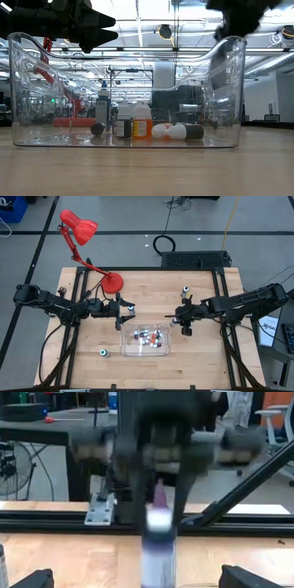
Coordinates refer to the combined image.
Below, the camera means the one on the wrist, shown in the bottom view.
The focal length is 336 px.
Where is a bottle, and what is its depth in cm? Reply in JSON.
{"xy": [157, 560], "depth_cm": 33.6}
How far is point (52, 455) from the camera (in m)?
3.51
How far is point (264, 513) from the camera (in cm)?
67.7
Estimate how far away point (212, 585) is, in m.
0.48
